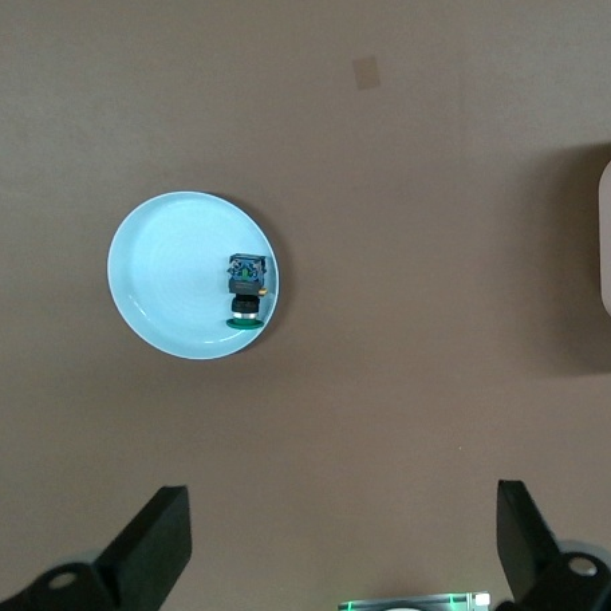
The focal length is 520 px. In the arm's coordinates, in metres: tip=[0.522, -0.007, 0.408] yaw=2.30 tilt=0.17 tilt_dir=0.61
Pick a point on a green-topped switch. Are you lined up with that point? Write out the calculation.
Green-topped switch: at (247, 292)
Going straight down, the gripper lands at: (377, 256)
Error right in the picture ≈ -0.138 m
Error up in the picture ≈ -0.031 m
Picture right, in the arm's axes = (cos(yaw), sin(yaw)) = (cos(2.30), sin(2.30)) = (-0.666, 0.746)
Picture up, in the arm's axes = (-sin(yaw), cos(yaw)) = (-0.746, -0.666)
Move = error right × picture right + error up × picture up = -0.138 × (-0.666, 0.746) + (-0.031) × (-0.746, -0.666) = (0.115, -0.082) m
New position = tip + move = (0.522, -0.007) + (0.115, -0.082) = (0.637, -0.089) m
Length of the move = √(0.115² + (-0.082)²) = 0.141 m
Lined up (within 0.02 m)? 0.141 ≥ 0.02, so no
